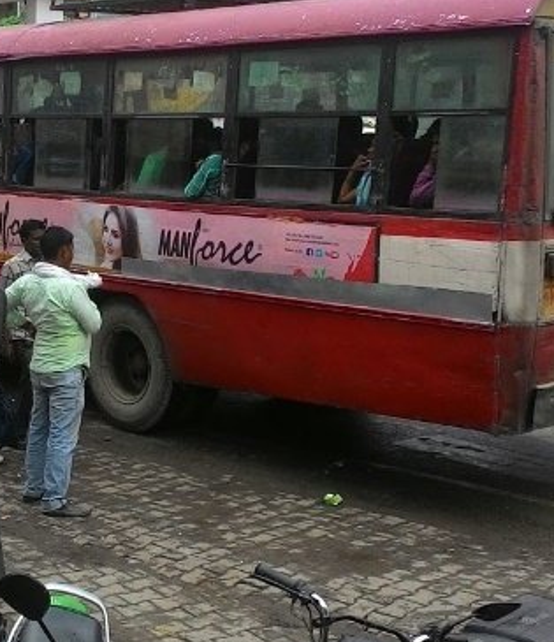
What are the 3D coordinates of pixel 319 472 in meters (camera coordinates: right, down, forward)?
(0.28, 1.02, 8.78)

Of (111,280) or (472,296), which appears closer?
(472,296)

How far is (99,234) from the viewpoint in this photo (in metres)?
9.72

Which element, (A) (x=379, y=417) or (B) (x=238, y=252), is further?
(A) (x=379, y=417)

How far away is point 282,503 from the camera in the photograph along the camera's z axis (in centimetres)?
798

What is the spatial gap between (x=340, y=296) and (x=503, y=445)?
221 centimetres

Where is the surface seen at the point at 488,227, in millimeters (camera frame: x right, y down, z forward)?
(1160, -512, 7383)

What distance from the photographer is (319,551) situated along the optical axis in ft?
23.1

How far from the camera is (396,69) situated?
7828 mm

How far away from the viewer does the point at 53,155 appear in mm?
10140

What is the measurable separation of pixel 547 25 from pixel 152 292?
3.47 meters

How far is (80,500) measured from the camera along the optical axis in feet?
25.9

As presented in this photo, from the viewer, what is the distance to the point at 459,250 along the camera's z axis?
750 cm

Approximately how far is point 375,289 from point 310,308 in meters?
0.53

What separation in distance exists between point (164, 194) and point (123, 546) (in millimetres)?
3130

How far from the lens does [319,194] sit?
8.34 metres

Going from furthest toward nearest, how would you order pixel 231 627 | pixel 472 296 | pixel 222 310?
pixel 222 310 > pixel 472 296 > pixel 231 627

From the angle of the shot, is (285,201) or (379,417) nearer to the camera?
(285,201)

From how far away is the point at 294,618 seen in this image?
19.7 feet

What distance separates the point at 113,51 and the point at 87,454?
9.70 ft

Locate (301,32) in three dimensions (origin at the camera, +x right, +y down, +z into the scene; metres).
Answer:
(0.15, -1.81, 8.31)

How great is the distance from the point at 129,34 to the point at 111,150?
2.76 feet

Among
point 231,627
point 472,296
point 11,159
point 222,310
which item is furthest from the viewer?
point 11,159
